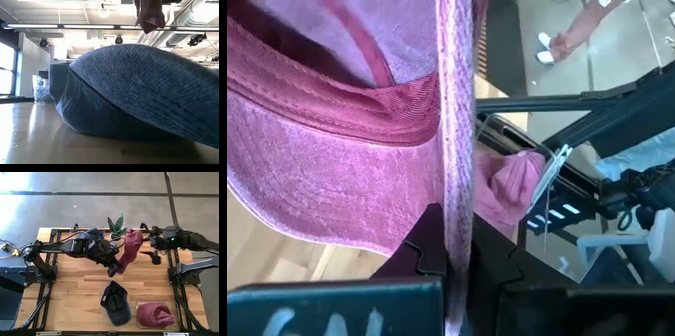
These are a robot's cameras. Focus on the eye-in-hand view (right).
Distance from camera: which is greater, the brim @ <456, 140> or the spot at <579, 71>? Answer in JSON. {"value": "spot at <579, 71>"}
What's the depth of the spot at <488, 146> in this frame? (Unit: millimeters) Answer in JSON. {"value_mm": 646}
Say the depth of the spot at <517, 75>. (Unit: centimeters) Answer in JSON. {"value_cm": 239.7}
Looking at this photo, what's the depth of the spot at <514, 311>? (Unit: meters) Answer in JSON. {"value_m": 0.053}
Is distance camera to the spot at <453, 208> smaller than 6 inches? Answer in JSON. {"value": true}
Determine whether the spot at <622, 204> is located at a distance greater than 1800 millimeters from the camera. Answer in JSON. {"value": false}
